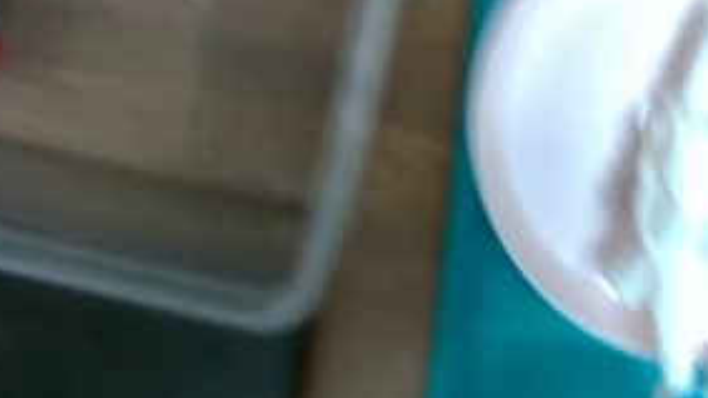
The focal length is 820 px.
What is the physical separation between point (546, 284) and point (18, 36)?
0.798 ft

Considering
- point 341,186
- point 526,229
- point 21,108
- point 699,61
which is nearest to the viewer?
point 699,61

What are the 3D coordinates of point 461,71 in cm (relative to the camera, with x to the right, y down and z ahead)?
(4.4, -5.2, 32.6)

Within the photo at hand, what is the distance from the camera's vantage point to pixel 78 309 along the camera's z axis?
384mm

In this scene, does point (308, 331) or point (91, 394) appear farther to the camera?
point (91, 394)

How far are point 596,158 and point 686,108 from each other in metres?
0.04

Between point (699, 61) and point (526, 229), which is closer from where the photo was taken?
point (699, 61)

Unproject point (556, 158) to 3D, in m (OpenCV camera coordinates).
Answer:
(0.081, -0.016, 0.317)

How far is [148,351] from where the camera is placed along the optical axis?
381mm

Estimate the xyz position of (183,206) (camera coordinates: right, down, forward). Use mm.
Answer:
(-70, 3, 365)

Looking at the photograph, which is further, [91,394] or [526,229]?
[91,394]

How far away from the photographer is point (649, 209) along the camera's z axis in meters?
0.29

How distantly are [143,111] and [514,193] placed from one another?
160 millimetres

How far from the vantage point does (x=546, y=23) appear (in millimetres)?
304

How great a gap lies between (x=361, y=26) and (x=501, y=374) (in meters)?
0.16

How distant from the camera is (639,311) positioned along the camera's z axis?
31.4 cm

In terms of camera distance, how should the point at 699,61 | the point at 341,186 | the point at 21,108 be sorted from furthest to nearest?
the point at 21,108, the point at 341,186, the point at 699,61

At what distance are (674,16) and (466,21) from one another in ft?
0.27

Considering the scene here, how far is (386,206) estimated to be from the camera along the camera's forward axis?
0.34 metres

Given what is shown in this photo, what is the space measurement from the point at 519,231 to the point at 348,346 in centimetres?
9.4

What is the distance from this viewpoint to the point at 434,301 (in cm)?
34.6

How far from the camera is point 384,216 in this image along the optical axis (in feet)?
1.13

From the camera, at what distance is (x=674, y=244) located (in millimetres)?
278
